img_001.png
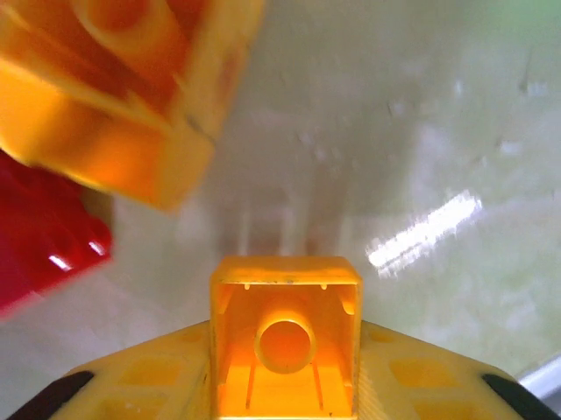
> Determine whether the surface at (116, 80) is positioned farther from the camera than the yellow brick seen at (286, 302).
no
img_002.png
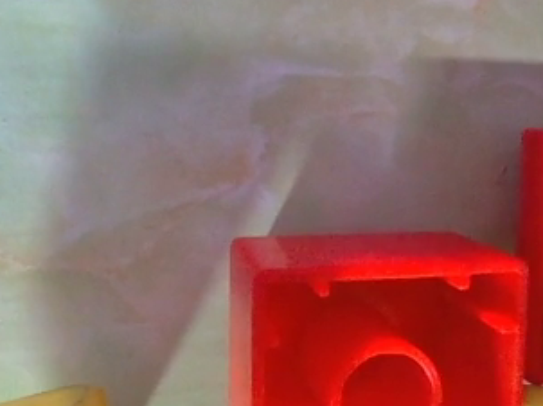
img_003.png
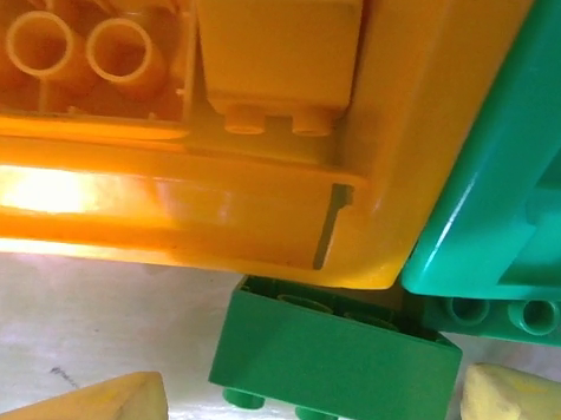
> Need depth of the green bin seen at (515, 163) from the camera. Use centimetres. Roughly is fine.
Looking through the camera, the green bin seen at (515, 163) is about 6 cm away.
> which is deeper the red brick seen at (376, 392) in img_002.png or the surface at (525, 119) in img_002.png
Of the red brick seen at (376, 392) in img_002.png and the surface at (525, 119) in img_002.png, the more distant from the viewpoint is the surface at (525, 119) in img_002.png.
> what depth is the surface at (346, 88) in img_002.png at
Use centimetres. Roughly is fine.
Relative to the camera, the surface at (346, 88) in img_002.png sits at a depth of 10 cm.
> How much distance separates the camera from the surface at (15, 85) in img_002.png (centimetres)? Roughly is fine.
The depth at the surface at (15, 85) in img_002.png is 9 cm.
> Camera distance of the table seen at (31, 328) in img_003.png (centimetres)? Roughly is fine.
The distance from the camera to the table seen at (31, 328) in img_003.png is 12 cm.
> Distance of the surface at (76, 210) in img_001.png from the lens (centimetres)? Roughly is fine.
The distance from the camera to the surface at (76, 210) in img_001.png is 9 cm.
